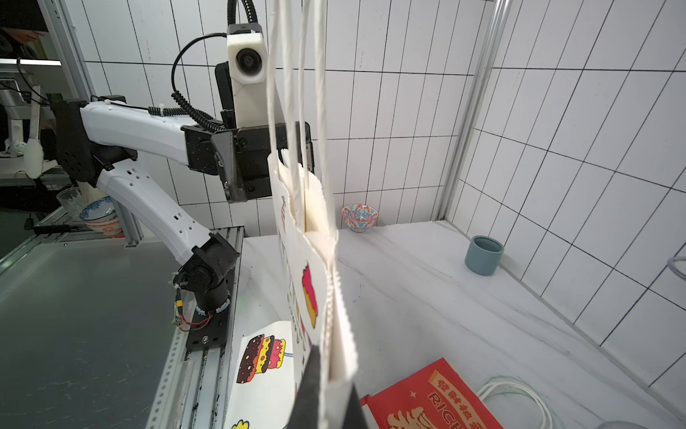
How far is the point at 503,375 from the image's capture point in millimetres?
465

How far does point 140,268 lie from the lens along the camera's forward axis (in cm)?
59.6

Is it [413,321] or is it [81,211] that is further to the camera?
[81,211]

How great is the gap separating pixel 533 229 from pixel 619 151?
21.6cm

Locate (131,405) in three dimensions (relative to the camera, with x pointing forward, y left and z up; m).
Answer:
(0.360, 0.320, -0.269)

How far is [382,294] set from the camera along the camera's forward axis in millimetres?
600

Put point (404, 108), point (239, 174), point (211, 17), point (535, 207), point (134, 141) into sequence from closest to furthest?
point (239, 174) → point (134, 141) → point (211, 17) → point (535, 207) → point (404, 108)

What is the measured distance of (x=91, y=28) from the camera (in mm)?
479

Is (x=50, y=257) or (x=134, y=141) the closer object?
(x=134, y=141)

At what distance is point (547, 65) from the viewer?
61.2 centimetres

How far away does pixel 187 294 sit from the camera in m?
0.525

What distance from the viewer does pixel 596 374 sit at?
48.4 centimetres

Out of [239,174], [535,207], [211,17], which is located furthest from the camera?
[535,207]

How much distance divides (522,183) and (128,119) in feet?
2.793

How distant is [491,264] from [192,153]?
0.701 m

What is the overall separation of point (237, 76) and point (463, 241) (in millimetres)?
787

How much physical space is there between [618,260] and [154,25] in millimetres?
1021

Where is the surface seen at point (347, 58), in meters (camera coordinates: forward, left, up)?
(0.652, -0.009, 0.370)

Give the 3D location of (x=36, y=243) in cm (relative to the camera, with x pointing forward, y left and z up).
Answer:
(63.4, 84.1, -7.4)

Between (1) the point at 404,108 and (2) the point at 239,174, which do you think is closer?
(2) the point at 239,174

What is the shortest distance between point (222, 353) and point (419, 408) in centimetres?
34.1

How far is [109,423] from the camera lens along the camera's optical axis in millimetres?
338

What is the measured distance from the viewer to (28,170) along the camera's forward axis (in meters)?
0.553
